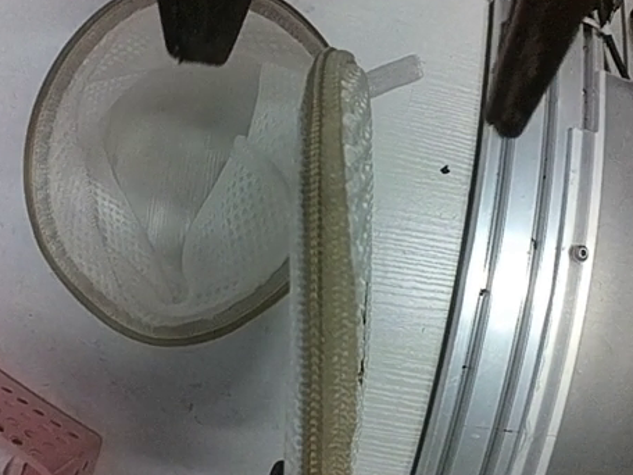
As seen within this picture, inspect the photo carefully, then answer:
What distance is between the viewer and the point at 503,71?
0.212ft

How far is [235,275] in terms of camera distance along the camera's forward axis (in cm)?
22.6

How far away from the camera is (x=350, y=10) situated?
0.998 ft

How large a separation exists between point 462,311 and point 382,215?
78 mm

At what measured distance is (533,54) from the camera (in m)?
0.06

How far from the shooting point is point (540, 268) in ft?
0.91

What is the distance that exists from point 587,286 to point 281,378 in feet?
0.68

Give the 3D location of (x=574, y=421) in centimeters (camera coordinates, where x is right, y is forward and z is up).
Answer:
(17.1, 26.8, -12.2)

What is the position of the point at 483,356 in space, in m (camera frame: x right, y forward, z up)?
(0.103, 0.274, -0.073)

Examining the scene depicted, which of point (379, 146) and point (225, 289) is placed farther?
point (379, 146)

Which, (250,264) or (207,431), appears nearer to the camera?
(250,264)

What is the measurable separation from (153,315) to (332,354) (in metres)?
0.19

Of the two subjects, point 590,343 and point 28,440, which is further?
point 590,343

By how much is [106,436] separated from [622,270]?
37.1cm

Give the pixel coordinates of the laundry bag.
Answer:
(160,218)

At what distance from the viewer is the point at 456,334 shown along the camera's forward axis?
0.28 metres

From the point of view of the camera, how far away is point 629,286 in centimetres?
27.6

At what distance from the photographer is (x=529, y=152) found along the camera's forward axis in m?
0.28
